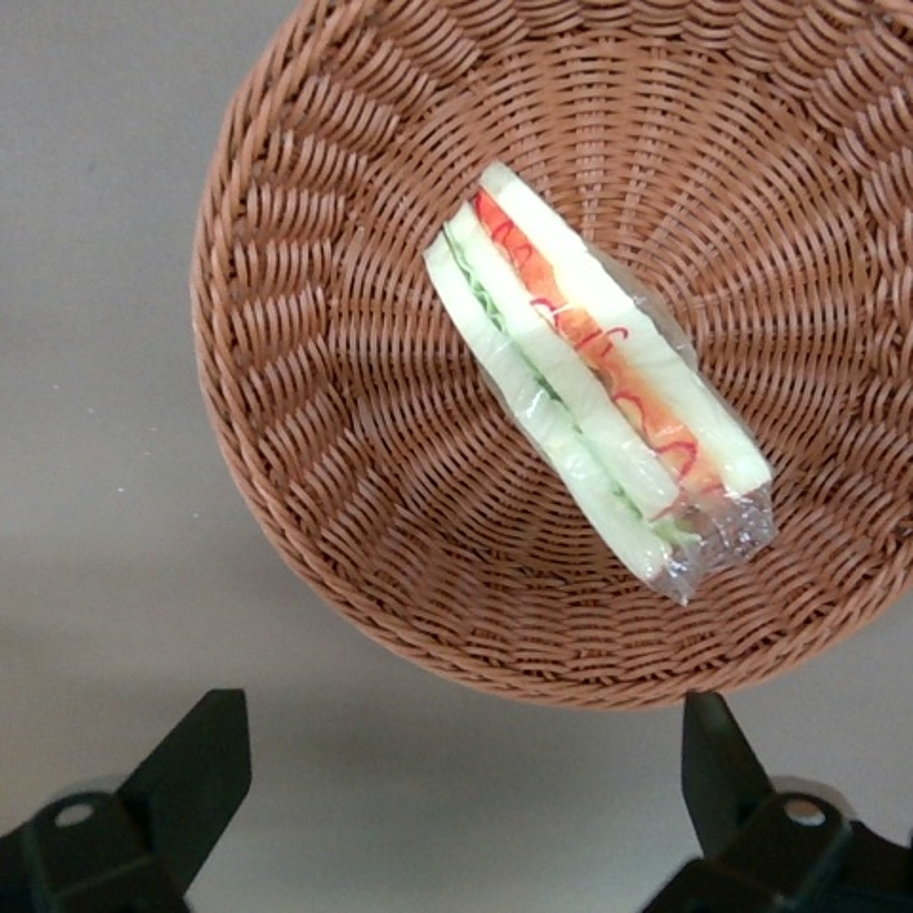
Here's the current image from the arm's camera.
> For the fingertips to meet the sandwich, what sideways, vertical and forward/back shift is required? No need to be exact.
1 inch to the right, 2 inches up and 2 inches forward from the fingertips.
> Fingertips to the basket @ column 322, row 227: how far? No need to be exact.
My estimate: 8 inches.
